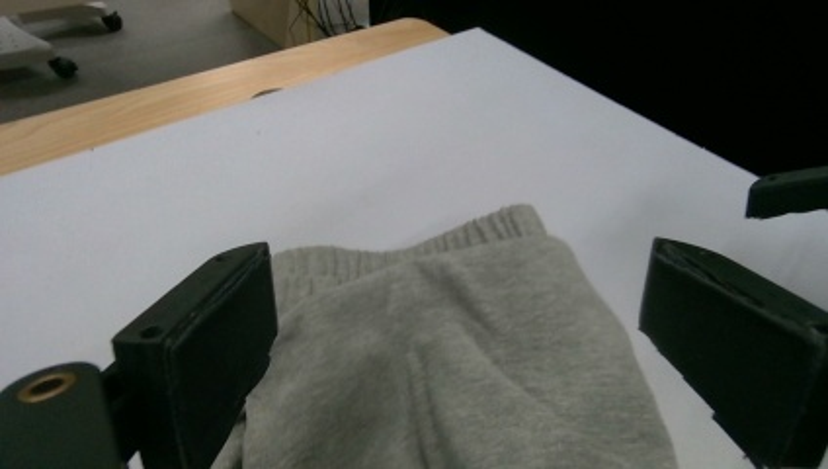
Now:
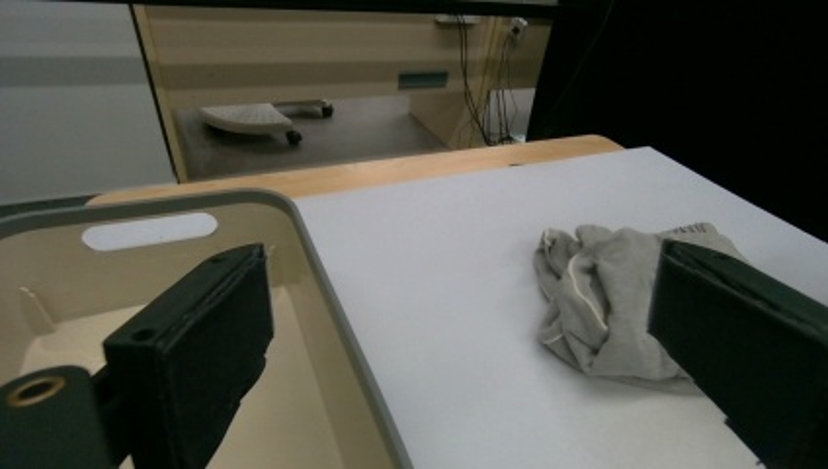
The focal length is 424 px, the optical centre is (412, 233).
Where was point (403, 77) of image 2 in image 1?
out of view
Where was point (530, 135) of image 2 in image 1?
[373, 21]
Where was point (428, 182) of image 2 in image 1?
[47, 172]
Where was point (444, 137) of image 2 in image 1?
[278, 39]
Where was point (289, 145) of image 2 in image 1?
[62, 79]
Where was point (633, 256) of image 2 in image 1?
[324, 388]
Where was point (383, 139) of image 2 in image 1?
[199, 52]
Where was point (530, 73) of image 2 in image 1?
out of view
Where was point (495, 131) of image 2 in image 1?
[337, 22]
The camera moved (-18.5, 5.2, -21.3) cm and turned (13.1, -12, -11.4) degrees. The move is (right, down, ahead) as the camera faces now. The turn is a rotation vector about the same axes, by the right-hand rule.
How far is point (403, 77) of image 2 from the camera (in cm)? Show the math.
In image 1: out of view, so can't triangulate
Depth ~ 156.8 cm
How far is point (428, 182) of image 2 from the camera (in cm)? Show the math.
In image 1: (47, 172)
Lens distortion: small
Corrected for the turn = (47, 172) rotated by (-13.1, 12, 11.4) degrees = (192, 218)
Disparity in x = 192 - 428 = -236 px
Pixels from centre = 192 - 412 = -220 px
Depth = (focal length * move right - pixels from centre * move ahead) / disparity = (424 * (-18.5) - (-220) * (-21.3)) / (-236) = (-7844 - 4686) / (-236) = -12530 / (-236) = 53.1 cm
